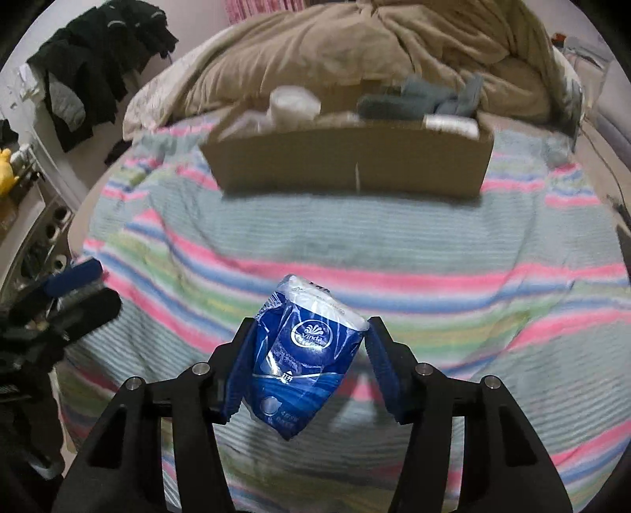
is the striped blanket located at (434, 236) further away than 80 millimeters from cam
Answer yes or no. yes
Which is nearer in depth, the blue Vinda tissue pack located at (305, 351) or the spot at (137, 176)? Closer: the blue Vinda tissue pack located at (305, 351)
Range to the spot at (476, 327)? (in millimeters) Somewhere near 132 millimeters.
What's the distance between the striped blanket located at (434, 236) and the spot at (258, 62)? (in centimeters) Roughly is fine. That's roughly 52 centimeters.
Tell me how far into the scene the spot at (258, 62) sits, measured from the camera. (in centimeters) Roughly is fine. Somewhere near 40 centimeters.
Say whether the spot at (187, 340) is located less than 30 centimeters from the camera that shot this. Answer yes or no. yes
